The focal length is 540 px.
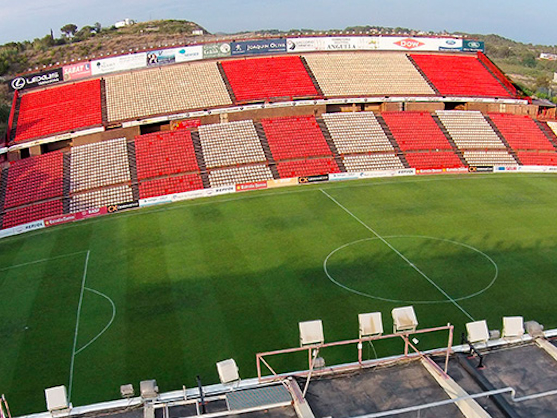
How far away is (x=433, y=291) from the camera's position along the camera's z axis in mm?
31062

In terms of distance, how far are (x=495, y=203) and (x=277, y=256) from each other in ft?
70.7

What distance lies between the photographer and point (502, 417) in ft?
43.4

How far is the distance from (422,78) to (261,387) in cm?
6062

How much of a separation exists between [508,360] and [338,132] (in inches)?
1813

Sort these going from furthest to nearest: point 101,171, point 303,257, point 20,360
point 101,171
point 303,257
point 20,360

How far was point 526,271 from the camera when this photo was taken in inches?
1302

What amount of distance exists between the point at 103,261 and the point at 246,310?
1314 cm

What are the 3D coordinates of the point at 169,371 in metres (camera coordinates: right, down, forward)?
(-5.03, 7.52, 25.11)

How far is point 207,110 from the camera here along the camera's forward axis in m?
60.0

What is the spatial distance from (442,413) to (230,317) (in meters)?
17.3

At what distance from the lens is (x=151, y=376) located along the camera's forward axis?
2485 cm

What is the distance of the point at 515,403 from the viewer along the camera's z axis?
538 inches

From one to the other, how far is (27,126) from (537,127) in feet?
188

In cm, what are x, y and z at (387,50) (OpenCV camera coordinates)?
(1512, -2198, 7383)

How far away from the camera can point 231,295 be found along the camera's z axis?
104 feet

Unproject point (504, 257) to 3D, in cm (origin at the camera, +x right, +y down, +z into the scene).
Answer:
(1506, 326, 3511)

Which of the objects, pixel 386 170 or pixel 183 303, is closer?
pixel 183 303

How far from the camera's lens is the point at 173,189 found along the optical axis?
166 feet

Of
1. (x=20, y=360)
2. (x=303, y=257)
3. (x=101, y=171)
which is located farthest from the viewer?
(x=101, y=171)

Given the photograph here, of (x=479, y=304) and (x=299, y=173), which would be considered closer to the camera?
(x=479, y=304)

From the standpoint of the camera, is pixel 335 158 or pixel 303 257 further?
pixel 335 158

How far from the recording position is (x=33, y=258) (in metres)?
39.4
